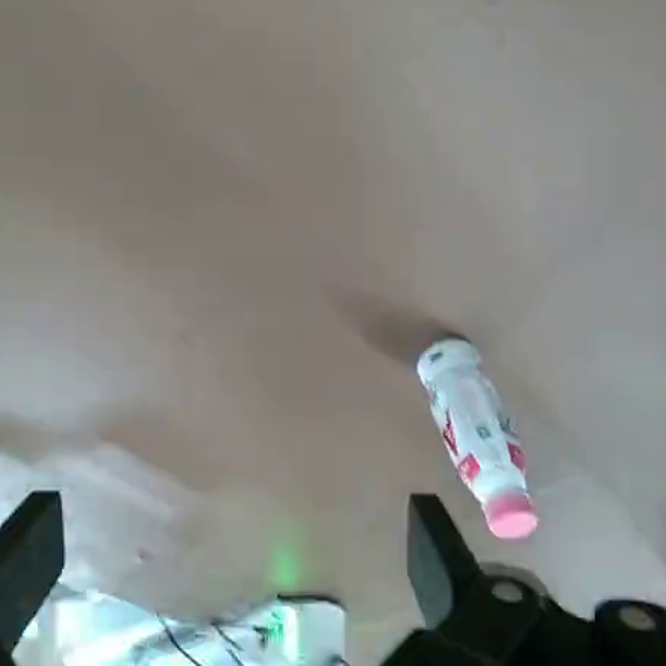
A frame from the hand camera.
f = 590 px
Operator: Is the tool tip left of the bottle? Write 1 for yes and 0 for no.
Robot: 1
Operator: What is the depth value of the bottle (centimeters)?
Robot: 54.0 centimeters
